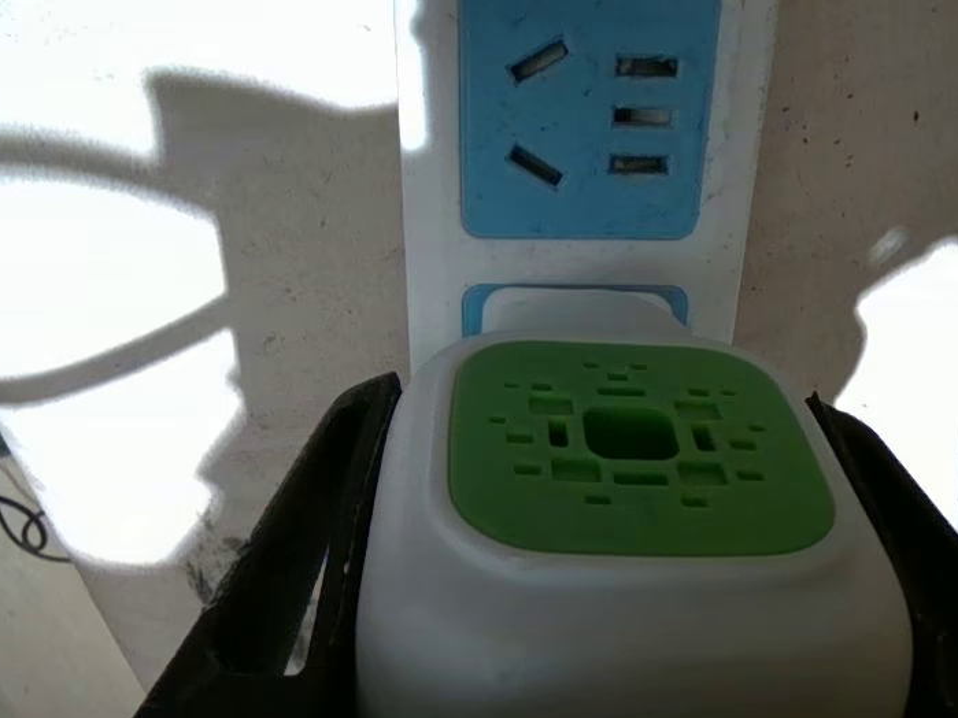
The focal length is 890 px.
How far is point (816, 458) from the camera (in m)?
0.090
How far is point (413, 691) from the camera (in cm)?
7.5
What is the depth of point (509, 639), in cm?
7.2
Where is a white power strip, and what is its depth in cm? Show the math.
Pixel: (462, 266)
Edges: (402, 161), (755, 161)
Apparent size = 755 - 402 = 353 px
True size ≈ 5.8 cm
Depth = focal length · true size / apparent size = 890 · 5.8 / 353 = 14.6 cm
